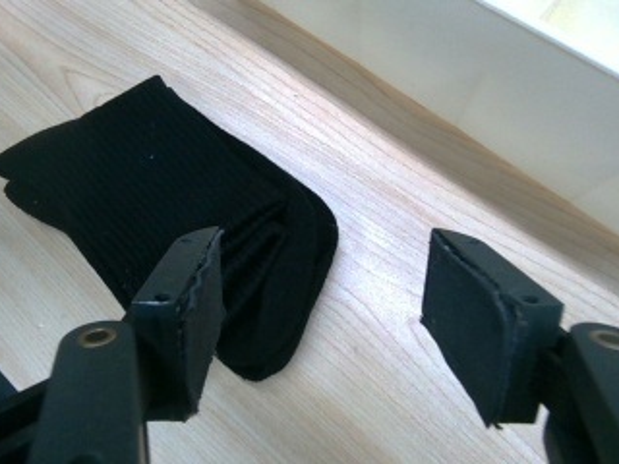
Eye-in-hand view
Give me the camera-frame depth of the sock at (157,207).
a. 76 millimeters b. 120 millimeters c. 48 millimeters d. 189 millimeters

d

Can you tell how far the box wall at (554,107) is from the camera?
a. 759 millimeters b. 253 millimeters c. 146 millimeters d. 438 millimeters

c

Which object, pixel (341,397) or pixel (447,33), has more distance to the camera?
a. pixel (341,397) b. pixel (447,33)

a

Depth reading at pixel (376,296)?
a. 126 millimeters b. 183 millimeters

b

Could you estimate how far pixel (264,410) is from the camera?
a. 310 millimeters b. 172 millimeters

b

